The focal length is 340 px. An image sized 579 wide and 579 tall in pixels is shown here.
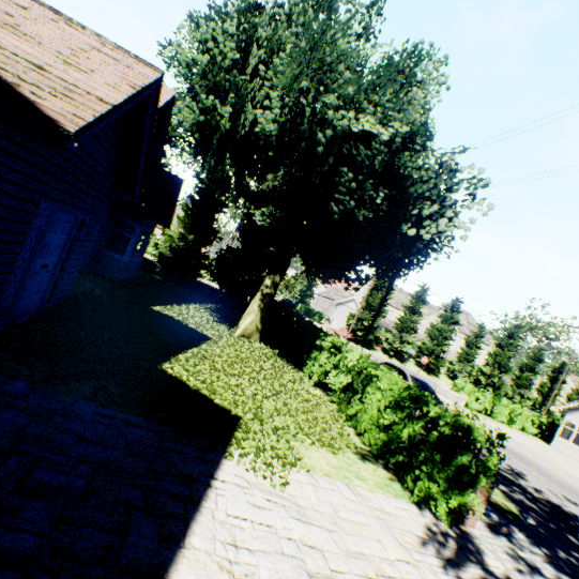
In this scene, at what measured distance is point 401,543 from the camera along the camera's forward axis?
4.74 meters

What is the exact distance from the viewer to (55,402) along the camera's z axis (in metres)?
4.17

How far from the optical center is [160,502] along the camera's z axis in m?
3.38

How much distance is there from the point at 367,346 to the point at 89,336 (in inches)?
1739

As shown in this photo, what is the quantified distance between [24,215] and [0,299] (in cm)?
143

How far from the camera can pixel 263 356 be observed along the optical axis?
1235 cm

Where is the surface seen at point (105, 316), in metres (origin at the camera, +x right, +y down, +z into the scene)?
(-4.78, 0.71, 8.55)

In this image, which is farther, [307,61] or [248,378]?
[248,378]

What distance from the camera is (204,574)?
2.83 meters

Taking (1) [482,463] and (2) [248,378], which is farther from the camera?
(2) [248,378]

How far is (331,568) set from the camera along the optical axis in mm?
3606

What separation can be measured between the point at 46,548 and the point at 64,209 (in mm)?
5573

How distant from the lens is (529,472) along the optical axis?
13821 millimetres

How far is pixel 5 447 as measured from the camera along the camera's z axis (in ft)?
10.3

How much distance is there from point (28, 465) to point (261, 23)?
43.3 feet

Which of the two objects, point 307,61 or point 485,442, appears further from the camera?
point 307,61

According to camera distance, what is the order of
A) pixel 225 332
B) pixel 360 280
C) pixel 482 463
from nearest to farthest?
pixel 482 463 < pixel 225 332 < pixel 360 280

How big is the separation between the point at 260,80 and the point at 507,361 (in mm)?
54194

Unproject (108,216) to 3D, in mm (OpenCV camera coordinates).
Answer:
(-7084, -2801, 13087)

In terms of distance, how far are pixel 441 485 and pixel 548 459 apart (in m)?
20.0

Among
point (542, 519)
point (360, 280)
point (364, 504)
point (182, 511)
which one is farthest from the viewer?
point (360, 280)

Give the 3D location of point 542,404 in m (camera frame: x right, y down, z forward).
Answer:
(38.75, 17.88, 54.58)

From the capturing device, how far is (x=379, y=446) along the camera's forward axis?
24.1 feet
